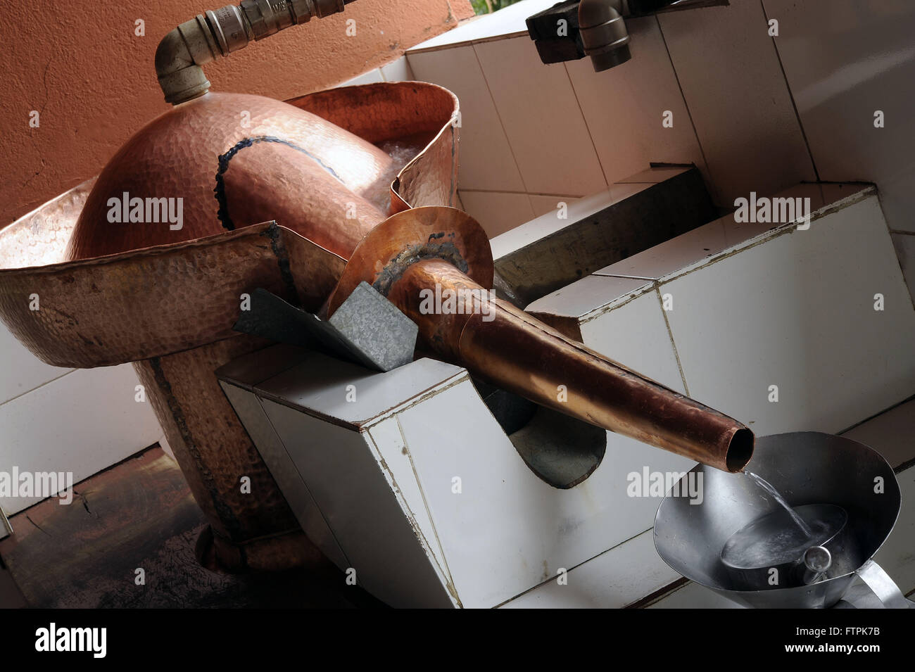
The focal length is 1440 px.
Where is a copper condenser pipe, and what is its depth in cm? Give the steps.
Position in the image: (561, 369)
Edges: (390, 286), (747, 459)
Apparent span = √((747 - 390)² + (459 - 286)²) = 397 px
True span ≈ 41.2 cm
Depth = focal length · true span / apparent span = 1440 · 41.2 / 397 = 149.4 cm
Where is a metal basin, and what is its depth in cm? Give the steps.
Position in the image: (799, 486)
Edges: (654, 537), (899, 499)
Apparent span = √((899 - 654)² + (537 - 499)²) = 248 px
True span ≈ 25.3 cm
Depth = focal length · true span / apparent span = 1440 · 25.3 / 248 = 146.9 cm
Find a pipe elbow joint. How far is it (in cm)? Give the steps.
Position in the image: (181, 65)
Edges: (181, 24), (182, 101)
Apparent span = √((182 - 181)² + (101 - 24)²) = 77 px
True span ≈ 10.0 cm
Depth = focal length · true span / apparent span = 1440 · 10.0 / 77 = 187.0 cm
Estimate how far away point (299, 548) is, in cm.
195.6
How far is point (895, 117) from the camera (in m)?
1.749
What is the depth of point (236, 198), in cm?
174.2
